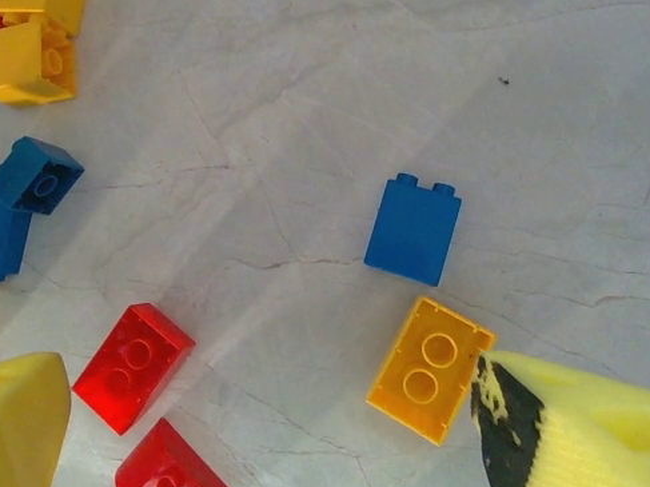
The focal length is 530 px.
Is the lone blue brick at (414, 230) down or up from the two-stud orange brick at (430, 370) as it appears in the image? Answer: Up
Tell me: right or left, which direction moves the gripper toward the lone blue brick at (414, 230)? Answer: Right
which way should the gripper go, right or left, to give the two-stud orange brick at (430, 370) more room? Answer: Left
